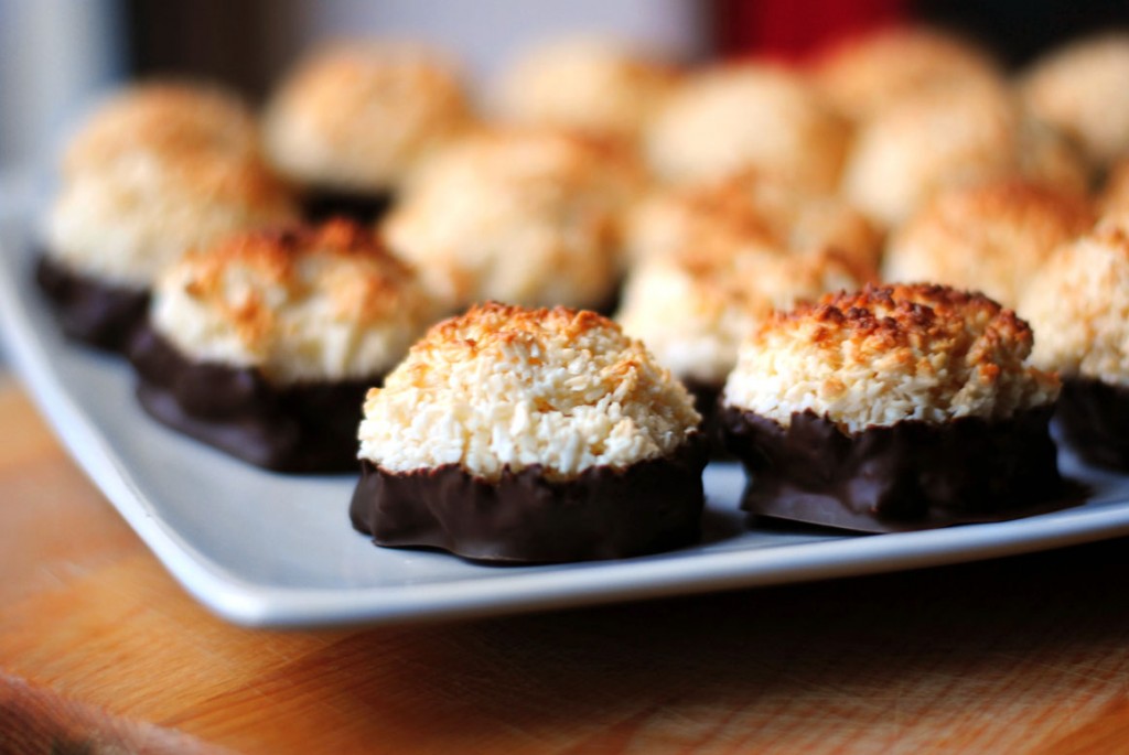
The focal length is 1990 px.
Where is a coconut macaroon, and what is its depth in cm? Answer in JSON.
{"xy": [530, 442], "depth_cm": 28.0}
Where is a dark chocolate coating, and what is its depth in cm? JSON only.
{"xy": [538, 509], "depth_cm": 27.8}
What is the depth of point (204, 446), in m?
0.351
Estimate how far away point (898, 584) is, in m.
0.295
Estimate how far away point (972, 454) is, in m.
0.289
